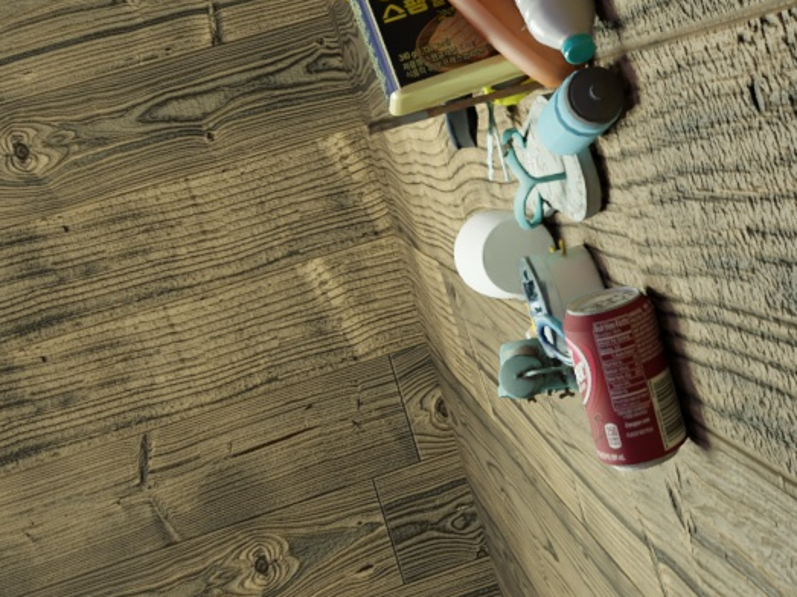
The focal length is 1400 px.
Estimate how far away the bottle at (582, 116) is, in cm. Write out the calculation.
Edge pixels: (544, 147), (619, 73)
Physical span across the view: about 6.8 cm
Span in pixels = sqrt((619 - 544)^2 + (147 - 73)^2) = 105 px
Distance = focal length * physical span / span in pixels = 1400 * 6.8 / 105 = 90.7 cm
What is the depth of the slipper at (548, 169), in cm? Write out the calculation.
Edge pixels: (543, 99), (573, 221)
Physical span across the view: about 9.8 cm
Span in pixels = sqrt((573 - 543)^2 + (221 - 99)^2) = 126 px
Distance = focal length * physical span / span in pixels = 1400 * 9.8 / 126 = 108.9 cm
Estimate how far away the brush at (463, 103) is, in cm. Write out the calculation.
Edge pixels: (367, 129), (537, 84)
Physical span across the view: about 12.8 cm
Span in pixels = sqrt((537 - 367)^2 + (129 - 84)^2) = 176 px
Distance = focal length * physical span / span in pixels = 1400 * 12.8 / 176 = 101.8 cm
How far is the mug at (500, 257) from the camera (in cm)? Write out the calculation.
Edge pixels: (512, 210), (466, 284)
Physical span across the view: about 7.8 cm
Span in pixels = sqrt((512 - 466)^2 + (284 - 210)^2) = 87 px
Distance = focal length * physical span / span in pixels = 1400 * 7.8 / 87 = 125.5 cm
